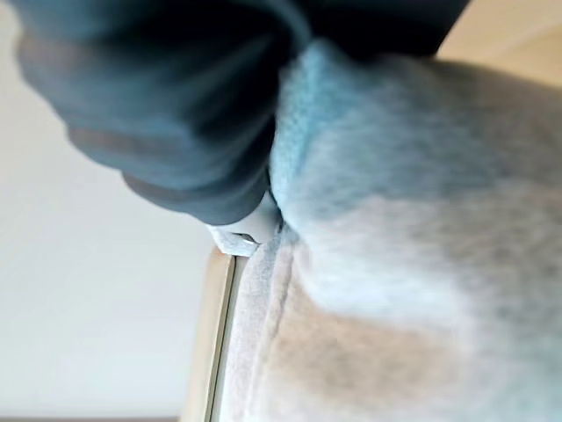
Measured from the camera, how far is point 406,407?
67 millimetres

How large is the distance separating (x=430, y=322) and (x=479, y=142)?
4.5 cm

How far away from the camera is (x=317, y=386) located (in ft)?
0.251

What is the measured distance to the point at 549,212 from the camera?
0.062m

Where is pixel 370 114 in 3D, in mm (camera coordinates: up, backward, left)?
(27, -67, -25)

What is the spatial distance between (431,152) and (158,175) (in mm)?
66

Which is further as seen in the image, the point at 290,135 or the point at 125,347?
the point at 125,347

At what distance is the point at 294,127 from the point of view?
7.2cm

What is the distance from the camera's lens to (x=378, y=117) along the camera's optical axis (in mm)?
67

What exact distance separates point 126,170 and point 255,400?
0.238ft

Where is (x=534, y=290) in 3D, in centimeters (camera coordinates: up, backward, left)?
(-1.5, -6.1, -5.9)

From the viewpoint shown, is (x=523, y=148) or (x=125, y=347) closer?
(x=523, y=148)

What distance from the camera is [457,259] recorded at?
0.218ft

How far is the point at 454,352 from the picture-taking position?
6.7 cm

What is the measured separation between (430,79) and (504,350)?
0.064 metres

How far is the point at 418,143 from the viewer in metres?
0.067

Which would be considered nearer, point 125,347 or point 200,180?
point 200,180

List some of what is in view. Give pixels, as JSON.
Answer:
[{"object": "cloth", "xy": [403, 263]}]
